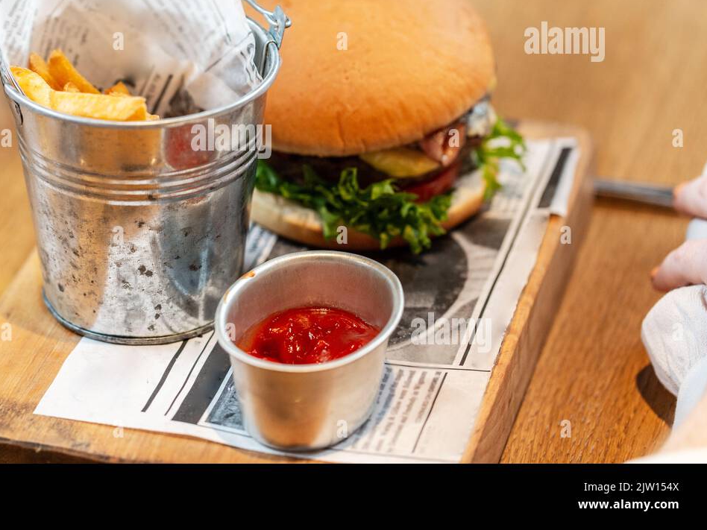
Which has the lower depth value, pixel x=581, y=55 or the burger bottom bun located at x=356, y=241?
the burger bottom bun located at x=356, y=241

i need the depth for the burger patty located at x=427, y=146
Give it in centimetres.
74.4 centimeters

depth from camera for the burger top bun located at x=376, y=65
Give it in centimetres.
73.3 centimeters

